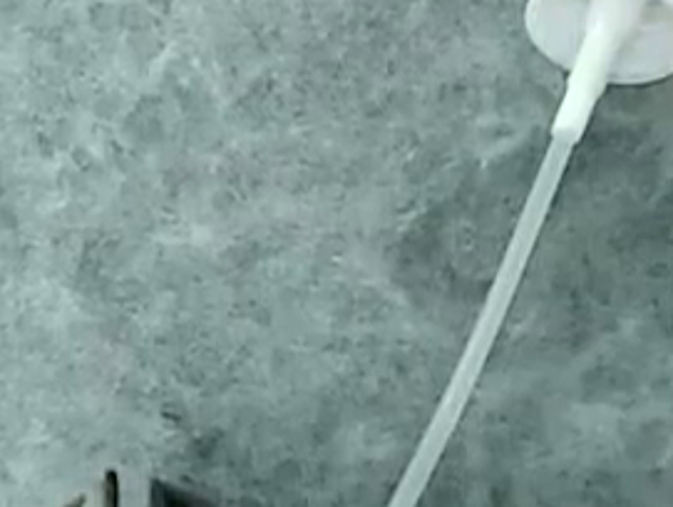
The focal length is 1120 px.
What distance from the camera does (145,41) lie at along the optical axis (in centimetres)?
16.3

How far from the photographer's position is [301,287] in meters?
0.15

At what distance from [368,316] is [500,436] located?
2.3 centimetres

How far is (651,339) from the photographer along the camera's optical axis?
151 millimetres

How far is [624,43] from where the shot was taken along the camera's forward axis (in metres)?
0.15

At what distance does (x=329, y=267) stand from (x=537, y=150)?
33 mm

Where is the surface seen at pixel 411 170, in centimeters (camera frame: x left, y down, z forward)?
(-1.0, -1.1, 15.7)

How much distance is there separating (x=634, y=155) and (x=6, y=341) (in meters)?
0.09

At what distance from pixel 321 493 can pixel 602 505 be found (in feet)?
0.12

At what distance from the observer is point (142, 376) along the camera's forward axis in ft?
0.48

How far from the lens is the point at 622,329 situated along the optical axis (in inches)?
5.95

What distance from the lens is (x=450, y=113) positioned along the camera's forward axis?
16.0cm

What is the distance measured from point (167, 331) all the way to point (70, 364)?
0.045 ft

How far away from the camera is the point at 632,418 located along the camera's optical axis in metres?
0.15

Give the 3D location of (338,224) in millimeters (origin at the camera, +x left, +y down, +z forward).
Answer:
(0, -4, 155)

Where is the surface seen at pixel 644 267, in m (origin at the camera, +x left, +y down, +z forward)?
(-0.041, 0.002, 0.154)

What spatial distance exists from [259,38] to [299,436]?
57 mm

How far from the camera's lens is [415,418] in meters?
0.15
